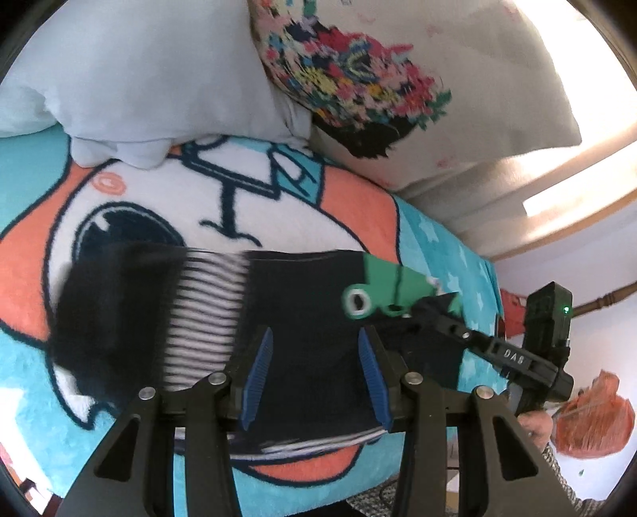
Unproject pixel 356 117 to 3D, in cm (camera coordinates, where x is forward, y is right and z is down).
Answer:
(18.3, 3.5, -13.0)

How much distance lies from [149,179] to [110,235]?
0.190 feet

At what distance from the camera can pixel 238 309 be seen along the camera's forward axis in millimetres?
168

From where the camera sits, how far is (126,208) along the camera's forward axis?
0.464 ft

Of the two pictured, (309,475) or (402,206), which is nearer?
(309,475)

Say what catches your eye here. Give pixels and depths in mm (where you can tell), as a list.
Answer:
- flowered pillow [398, 80]: 133 mm
- blanket [48, 406]
- striped waistband [207, 314]: 154 mm
- white pillow [131, 80]
- pants [295, 318]: 188 mm

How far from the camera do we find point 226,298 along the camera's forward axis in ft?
0.542

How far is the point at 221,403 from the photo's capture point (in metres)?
0.067

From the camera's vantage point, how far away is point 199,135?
180 millimetres

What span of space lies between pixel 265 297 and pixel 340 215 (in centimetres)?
13.1

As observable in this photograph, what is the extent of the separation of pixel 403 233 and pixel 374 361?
10.81 inches

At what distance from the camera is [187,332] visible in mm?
143

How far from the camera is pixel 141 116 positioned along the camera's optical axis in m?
0.120

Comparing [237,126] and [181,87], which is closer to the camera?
[181,87]

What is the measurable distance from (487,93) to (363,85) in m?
0.099

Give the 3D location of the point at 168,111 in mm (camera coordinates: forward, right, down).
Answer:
(131, -111, -117)

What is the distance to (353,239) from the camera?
26.4cm

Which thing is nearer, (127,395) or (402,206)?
(127,395)
